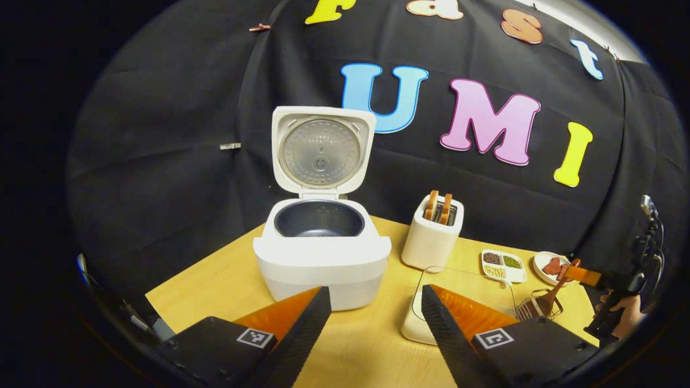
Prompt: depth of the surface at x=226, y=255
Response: It's about 49.6 cm away.

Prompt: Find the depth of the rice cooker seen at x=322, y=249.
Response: It's roughly 29.9 cm from the lens.

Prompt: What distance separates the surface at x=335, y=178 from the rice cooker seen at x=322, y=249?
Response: ~27.8 cm

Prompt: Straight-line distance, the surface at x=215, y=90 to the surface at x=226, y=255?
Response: I get 74.5 cm.

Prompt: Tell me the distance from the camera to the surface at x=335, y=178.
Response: Approximately 54.1 cm.

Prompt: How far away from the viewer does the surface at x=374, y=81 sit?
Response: The surface at x=374, y=81 sits about 65.4 cm away.

